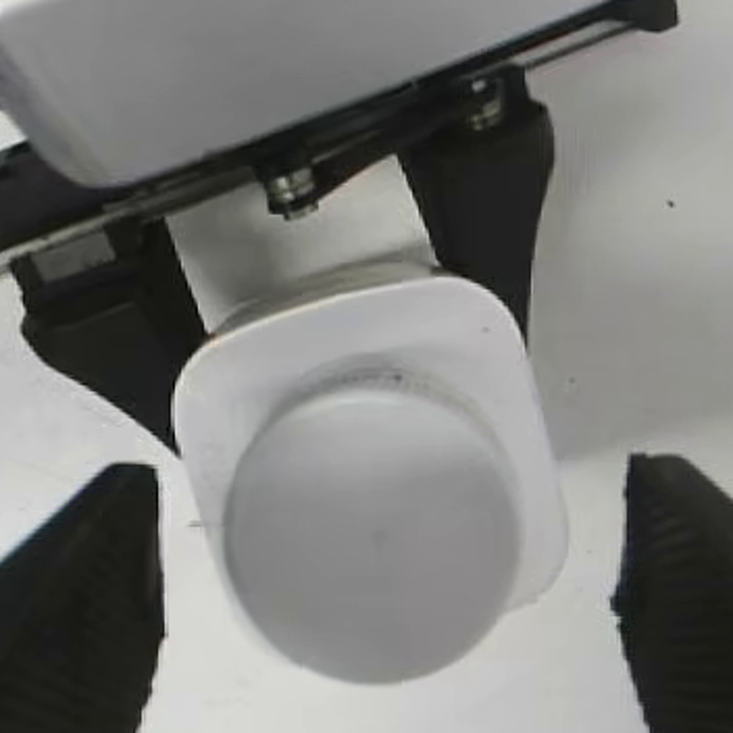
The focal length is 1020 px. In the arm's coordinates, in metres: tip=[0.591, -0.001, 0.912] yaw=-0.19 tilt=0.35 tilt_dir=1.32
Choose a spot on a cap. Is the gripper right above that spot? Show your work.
Cap: pixel (371, 548)
Spot straight below the gripper: (393, 512)
Offset right in the picture ≈ -0.002 m
Offset up in the picture ≈ -0.004 m
Picture right, in the arm's axes = (cos(yaw), sin(yaw)) = (cos(-0.19), sin(-0.19)) = (0.982, -0.189)
Picture up, in the arm's axes = (-sin(yaw), cos(yaw)) = (0.189, 0.982)
Move = offset right * picture right + offset up * picture up = -0.002 * (0.982, -0.189) + (-0.004) * (0.189, 0.982) = (-0.003, -0.004) m
Goal = tip + move = (0.591, -0.001) + (-0.003, -0.004) = (0.588, -0.005) m
Distance to move = sqrt((-0.003)^2 + (-0.004)^2) = 0.005 m
Lined up (within 0.02 m)? 0.005 < 0.02, so yes
